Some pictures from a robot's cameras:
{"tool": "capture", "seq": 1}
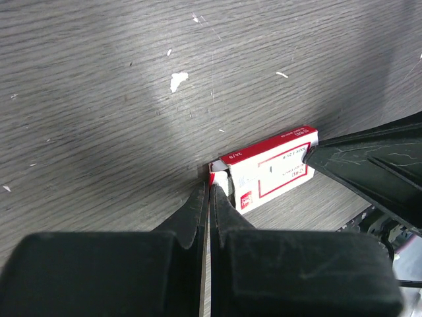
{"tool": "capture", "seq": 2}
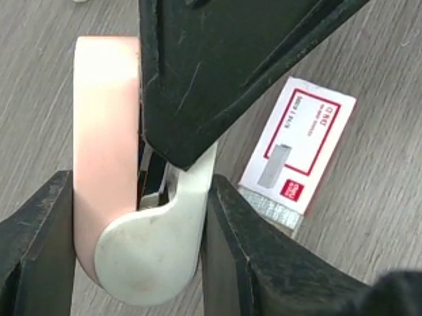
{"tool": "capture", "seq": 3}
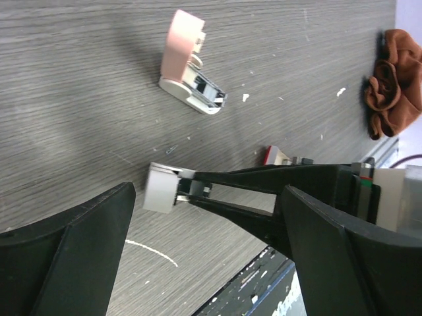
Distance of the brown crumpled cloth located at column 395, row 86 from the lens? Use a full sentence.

The brown crumpled cloth located at column 395, row 86 appears at a camera distance of 470 mm.

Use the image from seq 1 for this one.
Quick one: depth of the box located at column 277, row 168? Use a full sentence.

The camera sees the box located at column 277, row 168 at a depth of 162 mm.

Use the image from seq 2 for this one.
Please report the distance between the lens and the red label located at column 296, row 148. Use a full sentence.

The red label located at column 296, row 148 is at a depth of 297 mm.

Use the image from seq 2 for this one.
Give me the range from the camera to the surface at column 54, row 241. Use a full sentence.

The surface at column 54, row 241 is at a depth of 101 mm.

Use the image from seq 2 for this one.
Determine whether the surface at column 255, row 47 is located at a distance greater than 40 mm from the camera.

yes

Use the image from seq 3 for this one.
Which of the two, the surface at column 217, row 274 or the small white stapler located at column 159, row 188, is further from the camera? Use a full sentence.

From the camera's viewpoint, the farther of the surface at column 217, row 274 and the small white stapler located at column 159, row 188 is the surface at column 217, row 274.

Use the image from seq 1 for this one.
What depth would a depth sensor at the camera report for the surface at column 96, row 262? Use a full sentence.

The surface at column 96, row 262 lies at roughly 32 mm from the camera.

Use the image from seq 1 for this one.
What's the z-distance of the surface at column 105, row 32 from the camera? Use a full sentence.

The distance from the camera to the surface at column 105, row 32 is 98 mm.

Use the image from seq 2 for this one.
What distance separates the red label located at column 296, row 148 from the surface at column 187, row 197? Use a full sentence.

The real-world distance between the red label located at column 296, row 148 and the surface at column 187, row 197 is approximately 178 mm.

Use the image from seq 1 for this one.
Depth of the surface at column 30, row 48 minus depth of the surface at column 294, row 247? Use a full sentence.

Measured from the camera, the surface at column 30, row 48 sits behind the surface at column 294, row 247 by 55 mm.

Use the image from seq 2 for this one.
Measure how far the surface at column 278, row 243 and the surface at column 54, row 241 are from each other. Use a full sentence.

Taking depth into account, the surface at column 278, row 243 and the surface at column 54, row 241 are 42 mm apart.

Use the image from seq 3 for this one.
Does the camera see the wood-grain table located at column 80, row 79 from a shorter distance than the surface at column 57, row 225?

no

